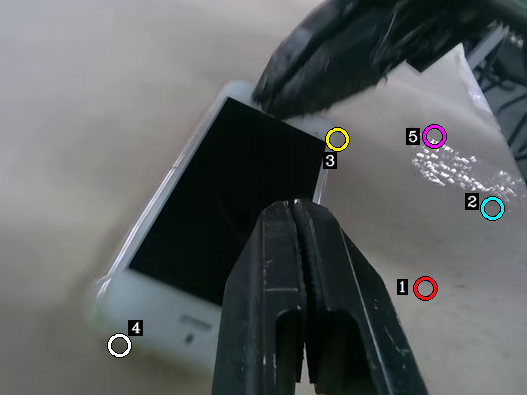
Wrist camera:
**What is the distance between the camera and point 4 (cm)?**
About 8.5 centimeters

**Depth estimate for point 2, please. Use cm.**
About 17.9 centimeters

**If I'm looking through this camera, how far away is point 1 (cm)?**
About 12.7 centimeters

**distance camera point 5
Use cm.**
About 20.6 centimeters

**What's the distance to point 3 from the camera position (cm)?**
About 16.6 centimeters

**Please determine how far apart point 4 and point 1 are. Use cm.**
About 11.1 centimeters

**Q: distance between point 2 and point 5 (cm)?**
About 5.6 centimeters

